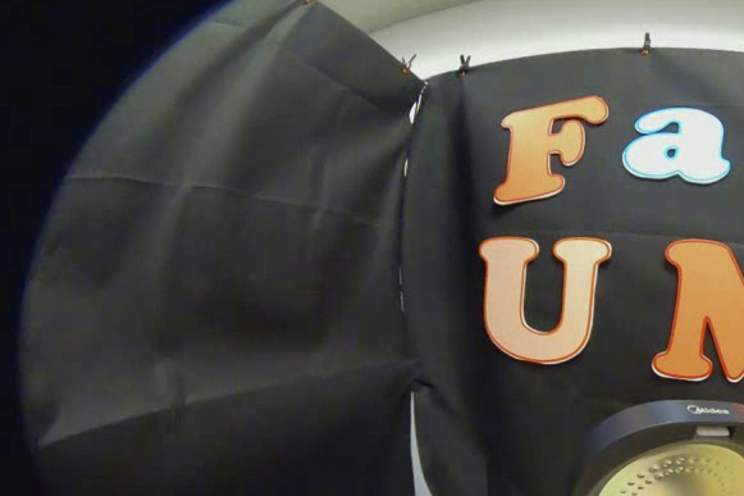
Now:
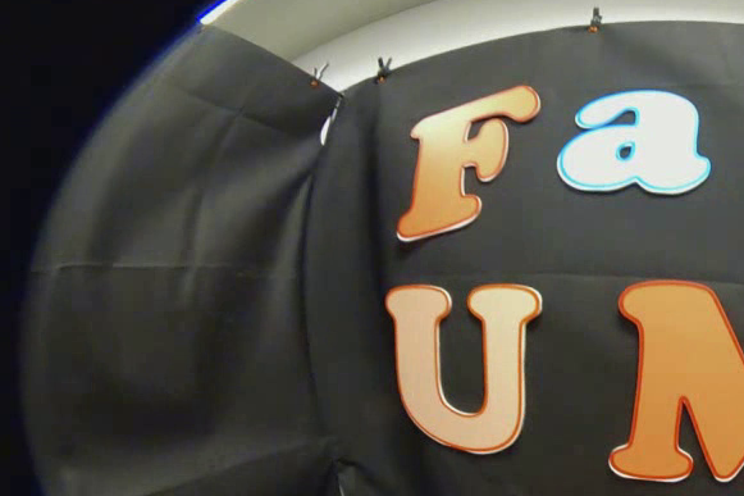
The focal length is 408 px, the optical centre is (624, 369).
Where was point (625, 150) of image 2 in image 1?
[671, 151]
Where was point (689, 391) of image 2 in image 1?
[711, 313]
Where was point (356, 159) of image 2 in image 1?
[444, 139]
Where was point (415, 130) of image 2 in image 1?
[505, 121]
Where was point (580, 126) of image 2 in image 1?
[639, 131]
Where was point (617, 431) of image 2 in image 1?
[660, 341]
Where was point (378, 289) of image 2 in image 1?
[468, 241]
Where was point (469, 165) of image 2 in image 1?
[554, 153]
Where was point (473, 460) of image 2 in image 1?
[541, 370]
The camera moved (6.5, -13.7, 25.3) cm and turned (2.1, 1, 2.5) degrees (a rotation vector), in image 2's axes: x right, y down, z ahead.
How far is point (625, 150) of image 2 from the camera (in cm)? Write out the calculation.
Match in image 1: (671, 151)
Lens distortion: too large to triangulate
Depth: about 56.2 cm
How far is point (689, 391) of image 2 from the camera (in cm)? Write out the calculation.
Match in image 1: (711, 313)
Lens distortion: too large to triangulate
Depth: about 56.0 cm
